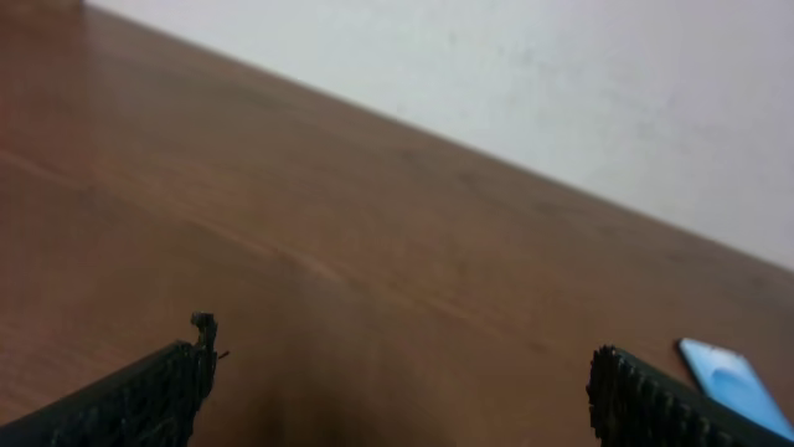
Query: Exercise: find the lateral displacement from the fingertips to the phone. Use a full sentence.
Result: The side-to-side move that centers the gripper on the phone is 29.9 cm to the right.
Query: In its own camera frame, must the tool tip rise or drop to point straight at the phone? Use a full sentence.
Result: To aim directly at the phone, the end effector must shift, in its own camera frame, down.
Query: distance camera the phone
Use a full sentence.
Result: In this image, the depth of the phone is roughly 36.7 cm.
